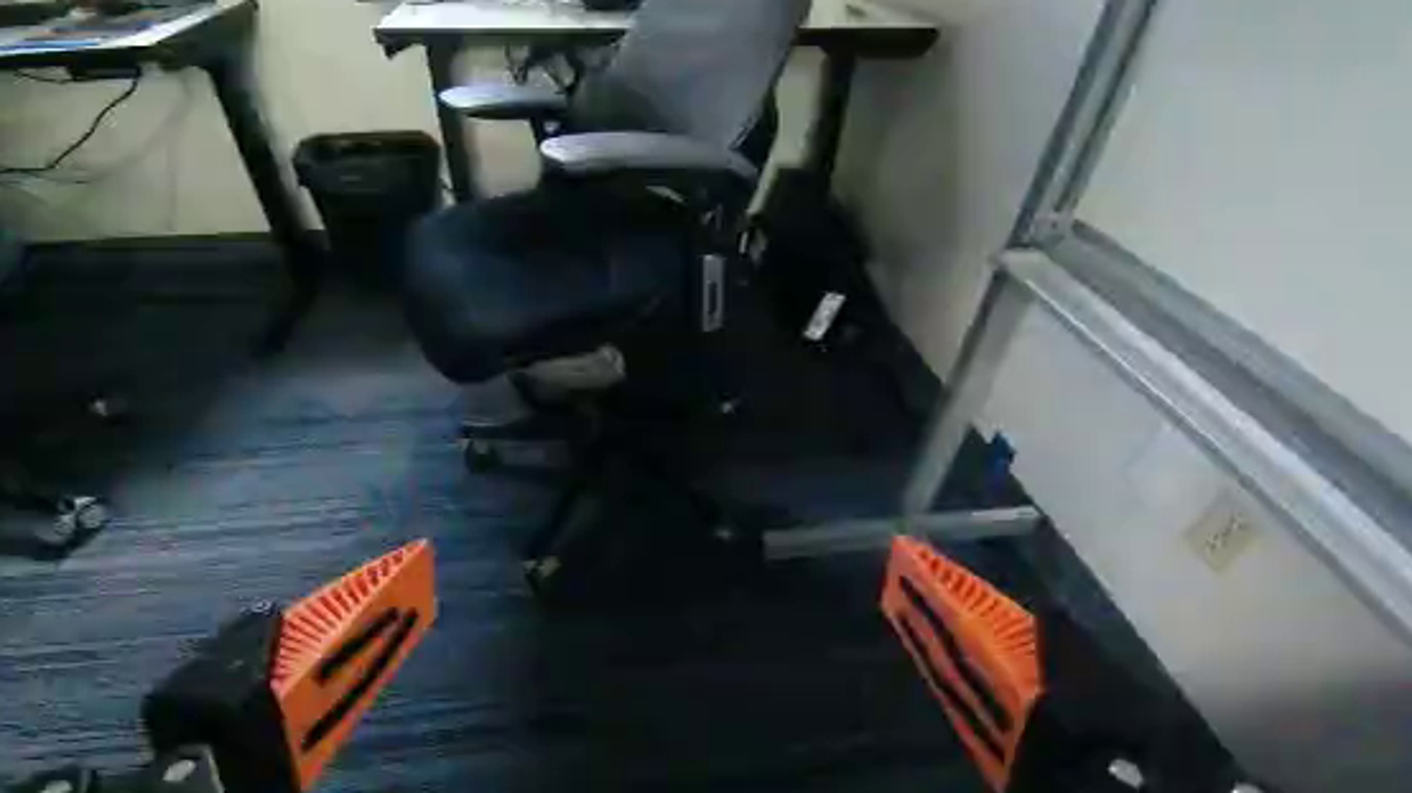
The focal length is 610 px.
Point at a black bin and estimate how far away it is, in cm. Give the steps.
Location: (375, 182)
Edge pixels: (367, 133), (367, 286)
Apparent size = 286 - 133 = 153 px
Physical size: about 44.3 cm
Distance = focal length * physical size / apparent size = 610 * 44.3 / 153 = 176.6 cm
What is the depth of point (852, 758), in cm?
90.2
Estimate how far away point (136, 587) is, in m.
1.096
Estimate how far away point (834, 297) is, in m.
1.617
